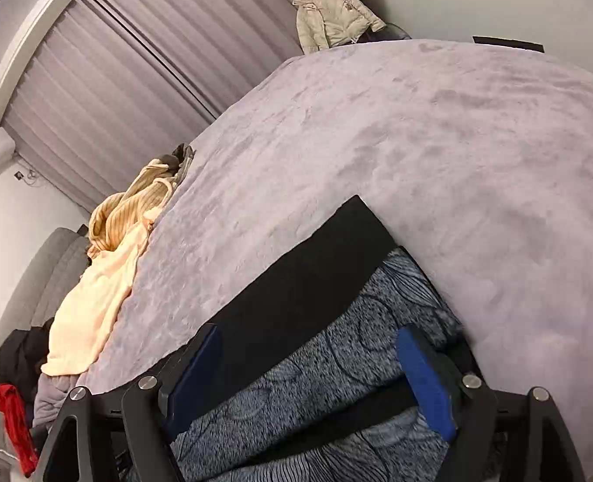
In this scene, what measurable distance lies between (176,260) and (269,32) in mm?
1801

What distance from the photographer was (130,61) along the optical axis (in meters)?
1.30

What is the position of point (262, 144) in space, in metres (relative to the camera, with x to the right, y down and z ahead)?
(-0.069, -0.195, 0.521)

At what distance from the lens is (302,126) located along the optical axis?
427mm

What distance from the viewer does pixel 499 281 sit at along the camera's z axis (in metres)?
0.11

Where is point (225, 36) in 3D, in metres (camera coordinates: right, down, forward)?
(-0.497, -1.414, 1.409)

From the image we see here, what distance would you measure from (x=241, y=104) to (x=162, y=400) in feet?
4.38

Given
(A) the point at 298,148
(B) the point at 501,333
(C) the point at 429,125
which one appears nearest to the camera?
(B) the point at 501,333

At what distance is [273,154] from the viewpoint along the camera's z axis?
0.44 metres

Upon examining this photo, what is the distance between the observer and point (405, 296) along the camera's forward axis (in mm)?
135

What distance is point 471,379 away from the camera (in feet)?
0.21

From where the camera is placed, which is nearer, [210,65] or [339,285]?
[339,285]

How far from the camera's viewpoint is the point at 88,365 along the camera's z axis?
0.56 meters

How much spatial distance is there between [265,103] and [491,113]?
767 millimetres

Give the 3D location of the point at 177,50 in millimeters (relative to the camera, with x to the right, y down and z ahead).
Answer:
(-823, -1320, 1376)

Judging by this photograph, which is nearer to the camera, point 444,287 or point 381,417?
point 381,417

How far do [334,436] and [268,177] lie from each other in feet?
1.14

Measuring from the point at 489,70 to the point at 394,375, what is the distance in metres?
0.36

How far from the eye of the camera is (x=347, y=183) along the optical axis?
0.25 metres

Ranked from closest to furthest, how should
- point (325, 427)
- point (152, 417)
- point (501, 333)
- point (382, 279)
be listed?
1. point (152, 417)
2. point (501, 333)
3. point (325, 427)
4. point (382, 279)

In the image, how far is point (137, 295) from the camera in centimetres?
52.8

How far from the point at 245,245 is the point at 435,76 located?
340 millimetres

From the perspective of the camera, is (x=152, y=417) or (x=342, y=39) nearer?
(x=152, y=417)
